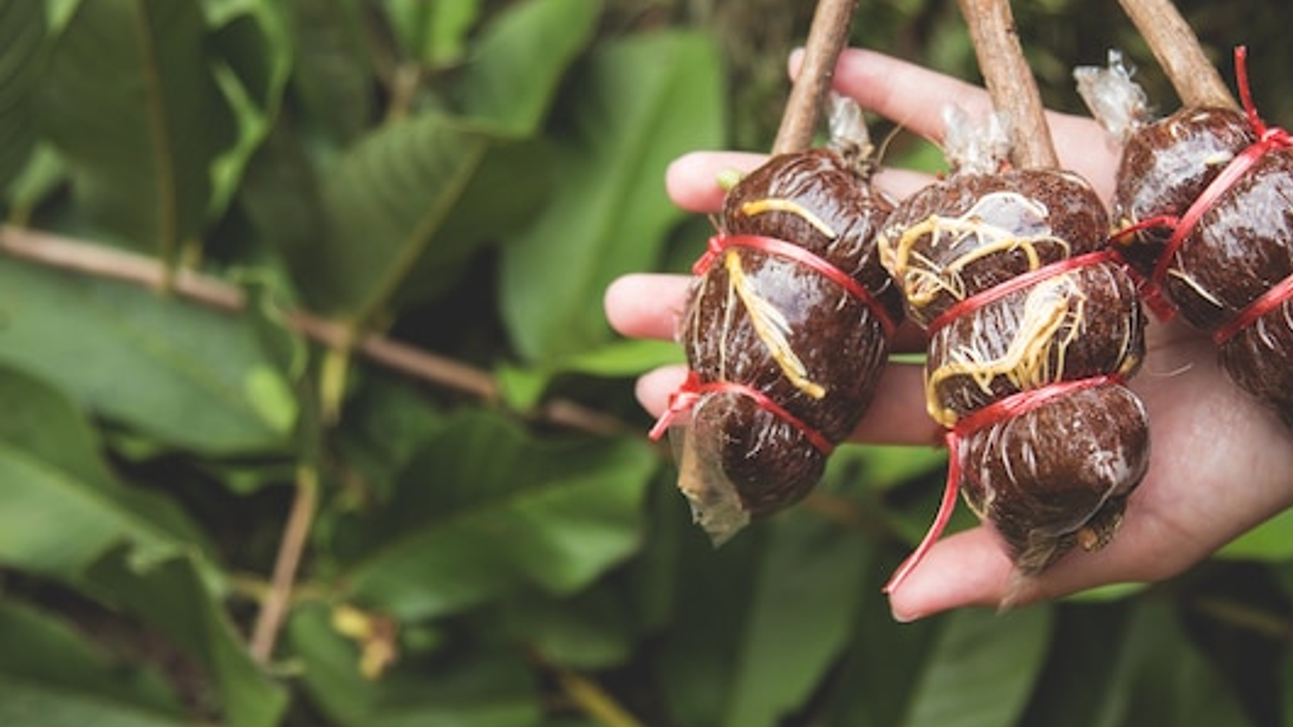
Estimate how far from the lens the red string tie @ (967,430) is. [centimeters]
46.4 centimeters
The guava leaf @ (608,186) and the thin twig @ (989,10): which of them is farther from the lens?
the guava leaf
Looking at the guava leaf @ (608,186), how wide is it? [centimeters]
5.0 centimeters
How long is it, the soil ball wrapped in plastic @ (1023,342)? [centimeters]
9.3 centimeters
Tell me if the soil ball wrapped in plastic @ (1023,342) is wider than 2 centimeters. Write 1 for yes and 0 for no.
1
